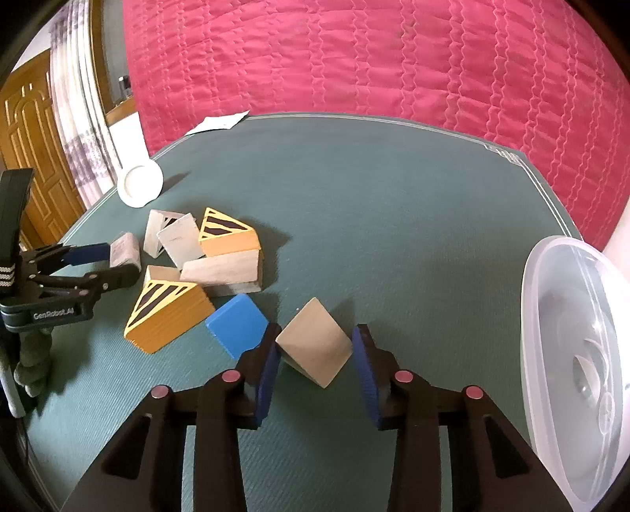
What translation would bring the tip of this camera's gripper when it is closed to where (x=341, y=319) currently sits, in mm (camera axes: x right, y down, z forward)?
(14, -6, 10)

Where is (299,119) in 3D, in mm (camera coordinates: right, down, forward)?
(-33, -293, 419)

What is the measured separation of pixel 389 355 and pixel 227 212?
0.638ft

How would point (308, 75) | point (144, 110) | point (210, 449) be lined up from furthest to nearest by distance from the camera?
1. point (144, 110)
2. point (308, 75)
3. point (210, 449)

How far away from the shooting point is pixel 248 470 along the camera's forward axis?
8.4 cm

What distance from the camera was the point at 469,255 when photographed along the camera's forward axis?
16.3 centimetres

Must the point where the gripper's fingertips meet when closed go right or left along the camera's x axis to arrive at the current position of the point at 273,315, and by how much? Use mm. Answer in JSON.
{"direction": "left", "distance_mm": 27}

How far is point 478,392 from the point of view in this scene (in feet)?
0.20

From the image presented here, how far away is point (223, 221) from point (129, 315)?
10.9 centimetres

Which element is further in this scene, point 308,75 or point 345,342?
point 308,75

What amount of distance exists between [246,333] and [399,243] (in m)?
0.13

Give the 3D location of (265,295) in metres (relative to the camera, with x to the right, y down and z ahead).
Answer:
(-0.033, 0.018, 0.154)

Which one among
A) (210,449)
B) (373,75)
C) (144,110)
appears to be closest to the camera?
(210,449)

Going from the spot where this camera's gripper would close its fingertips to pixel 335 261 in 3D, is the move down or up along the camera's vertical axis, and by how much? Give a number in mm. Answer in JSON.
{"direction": "up", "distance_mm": 40}

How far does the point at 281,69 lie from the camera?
16.64 inches

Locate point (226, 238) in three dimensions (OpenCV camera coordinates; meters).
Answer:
(-0.059, -0.019, 0.153)

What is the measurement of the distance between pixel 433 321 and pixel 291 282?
94 millimetres

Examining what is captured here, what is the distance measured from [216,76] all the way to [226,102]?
3.49 inches

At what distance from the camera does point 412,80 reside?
0.36 meters

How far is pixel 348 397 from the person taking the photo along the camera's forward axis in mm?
109

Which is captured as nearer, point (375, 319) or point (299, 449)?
point (299, 449)

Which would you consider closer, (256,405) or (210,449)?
(210,449)

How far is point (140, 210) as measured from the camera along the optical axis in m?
0.25

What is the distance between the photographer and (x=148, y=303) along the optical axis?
0.12m

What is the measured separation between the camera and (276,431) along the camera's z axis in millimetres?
98

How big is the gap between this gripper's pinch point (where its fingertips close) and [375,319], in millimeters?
35

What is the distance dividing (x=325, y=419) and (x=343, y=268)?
9.7cm
